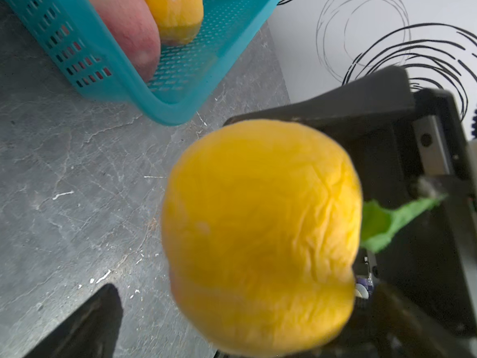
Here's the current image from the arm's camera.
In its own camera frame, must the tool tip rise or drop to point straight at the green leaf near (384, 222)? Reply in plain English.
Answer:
Head up to aim at the green leaf near (384, 222).
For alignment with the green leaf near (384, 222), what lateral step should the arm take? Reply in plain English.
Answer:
Something like 4.3 centimeters to the right.
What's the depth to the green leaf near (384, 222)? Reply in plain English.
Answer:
Somewhere near 8.5 centimeters.
